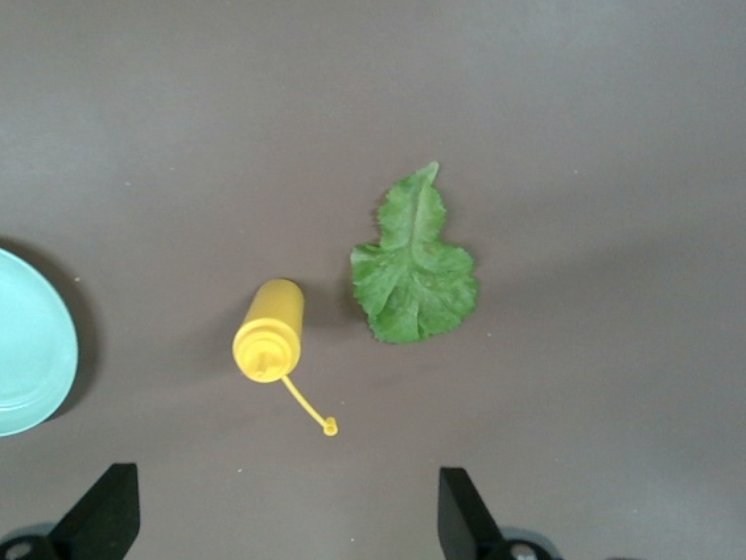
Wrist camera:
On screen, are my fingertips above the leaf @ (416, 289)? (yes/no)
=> No.
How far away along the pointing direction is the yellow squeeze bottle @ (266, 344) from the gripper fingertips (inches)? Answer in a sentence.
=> Counting only the direction the gripper points, the yellow squeeze bottle @ (266, 344) is ahead of the jaw tips by 7.4 in.
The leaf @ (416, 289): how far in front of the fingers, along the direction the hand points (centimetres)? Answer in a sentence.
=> Along the tool axis, the leaf @ (416, 289) sits beyond the tool tip by 32.7 cm.
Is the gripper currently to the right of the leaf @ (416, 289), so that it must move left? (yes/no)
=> no
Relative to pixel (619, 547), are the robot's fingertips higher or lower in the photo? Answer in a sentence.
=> In the photo, the robot's fingertips appear higher than pixel (619, 547).
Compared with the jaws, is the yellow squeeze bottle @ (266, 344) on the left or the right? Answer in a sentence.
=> With respect to the fingers, the yellow squeeze bottle @ (266, 344) is located on the left.
